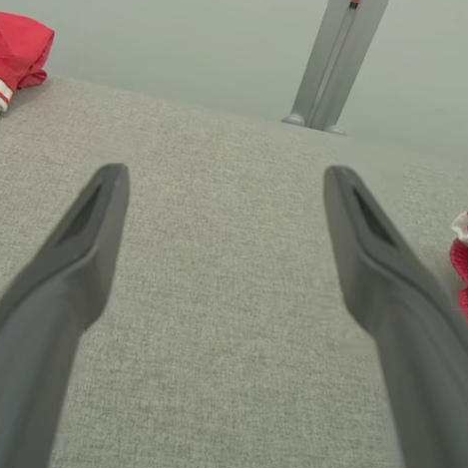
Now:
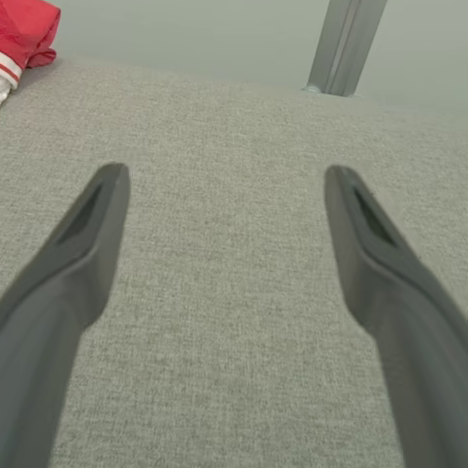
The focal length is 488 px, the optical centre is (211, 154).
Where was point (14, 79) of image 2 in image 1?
[4, 101]
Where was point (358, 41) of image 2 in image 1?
[343, 74]
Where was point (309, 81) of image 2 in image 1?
[292, 110]
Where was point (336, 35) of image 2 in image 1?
[322, 66]
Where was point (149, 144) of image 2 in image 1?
[138, 176]
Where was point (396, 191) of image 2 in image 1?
hidden
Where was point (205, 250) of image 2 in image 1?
[191, 292]
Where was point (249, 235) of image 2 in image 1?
[235, 278]
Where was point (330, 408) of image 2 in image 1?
[309, 461]
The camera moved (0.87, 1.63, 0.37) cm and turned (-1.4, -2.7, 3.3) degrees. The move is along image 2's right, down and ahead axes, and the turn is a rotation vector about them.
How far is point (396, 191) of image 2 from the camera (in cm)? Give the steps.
Match in image 1: hidden, so can't triangulate
Depth ≈ 32.1 cm
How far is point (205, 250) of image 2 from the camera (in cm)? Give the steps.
Match in image 1: (191, 292)
Lens distortion: small
Without the rotation = (191, 292) rotated by (1.4, 2.7, -3.3) degrees = (222, 279)
Shift in y = 279 − 250 = 29 px
Pixels from centre = 279 − 154 = 125 px
Depth = (focal length × move down − pixels from centre × move ahead) / shift = (488 × 1.63 − 125 × 0.37) / 29 = (795.44 − 46.25) / 29 = 749.19 / 29 = 25.8 cm
